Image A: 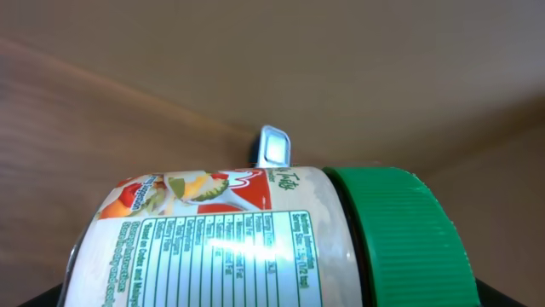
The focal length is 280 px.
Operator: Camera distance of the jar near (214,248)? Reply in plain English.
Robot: From the viewpoint of this photo, the jar near (214,248) is 56 millimetres away.
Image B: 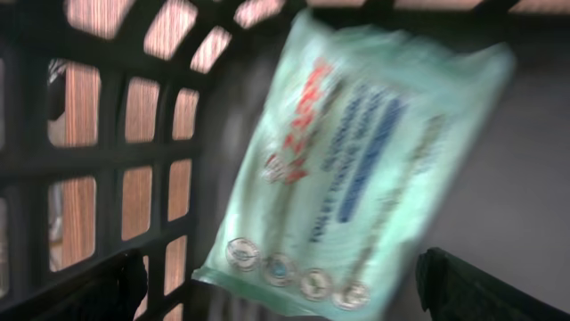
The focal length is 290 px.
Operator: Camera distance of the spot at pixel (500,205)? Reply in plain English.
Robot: In this image, the depth of the spot at pixel (500,205) is roughly 125 millimetres.
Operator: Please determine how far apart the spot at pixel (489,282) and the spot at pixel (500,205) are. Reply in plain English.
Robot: In the real scene, the spot at pixel (489,282) and the spot at pixel (500,205) are separated by 71 millimetres, point to point.
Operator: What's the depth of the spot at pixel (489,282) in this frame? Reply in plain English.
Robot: The spot at pixel (489,282) sits 70 millimetres from the camera.
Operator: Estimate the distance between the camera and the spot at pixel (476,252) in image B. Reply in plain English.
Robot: The spot at pixel (476,252) in image B has a depth from the camera of 130 millimetres.
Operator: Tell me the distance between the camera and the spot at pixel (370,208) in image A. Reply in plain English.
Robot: Looking through the camera, the spot at pixel (370,208) in image A is about 64 millimetres away.
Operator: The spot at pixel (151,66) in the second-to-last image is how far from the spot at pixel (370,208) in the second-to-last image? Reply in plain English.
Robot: A string stretched from the spot at pixel (370,208) in the second-to-last image to the spot at pixel (151,66) in the second-to-last image would measure 615 millimetres.
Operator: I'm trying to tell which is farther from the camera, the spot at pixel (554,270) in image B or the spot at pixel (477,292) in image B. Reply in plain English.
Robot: As for the spot at pixel (554,270) in image B and the spot at pixel (477,292) in image B, the farther away is the spot at pixel (554,270) in image B.
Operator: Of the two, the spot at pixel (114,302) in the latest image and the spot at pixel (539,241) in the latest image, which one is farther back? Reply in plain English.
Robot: Measured from the camera, the farther of the spot at pixel (114,302) in the latest image and the spot at pixel (539,241) in the latest image is the spot at pixel (539,241) in the latest image.
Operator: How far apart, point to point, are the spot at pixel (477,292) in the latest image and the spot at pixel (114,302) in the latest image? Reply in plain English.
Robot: The spot at pixel (477,292) in the latest image and the spot at pixel (114,302) in the latest image sit about 96 millimetres from each other.
